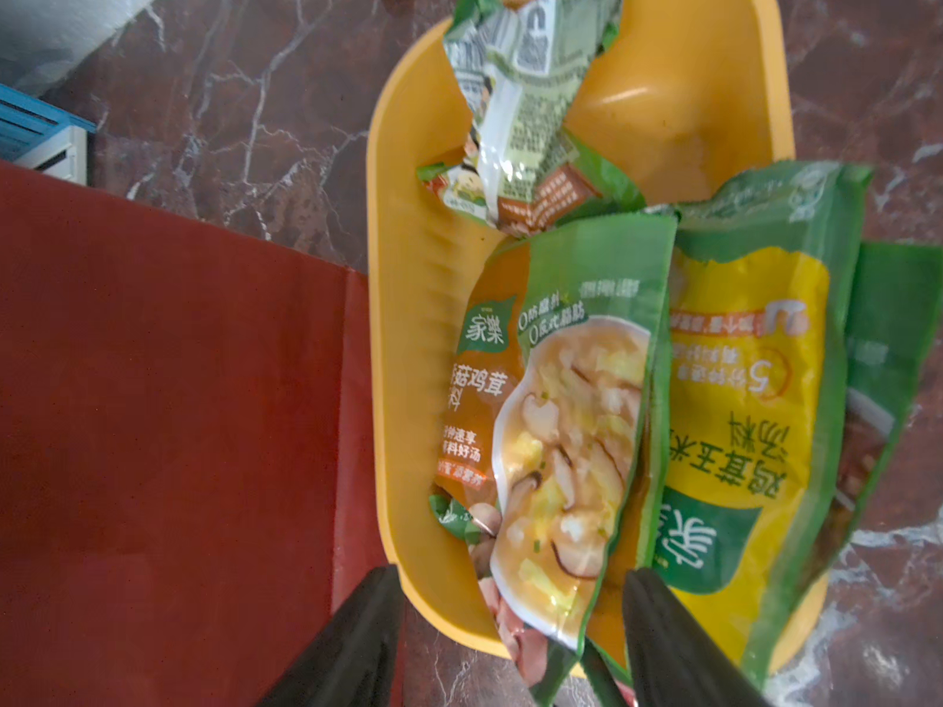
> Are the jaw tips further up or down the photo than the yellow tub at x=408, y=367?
Down.
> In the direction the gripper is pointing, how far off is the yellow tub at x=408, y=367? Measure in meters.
0.110 m.
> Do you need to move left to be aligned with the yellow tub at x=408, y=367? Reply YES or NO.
YES.
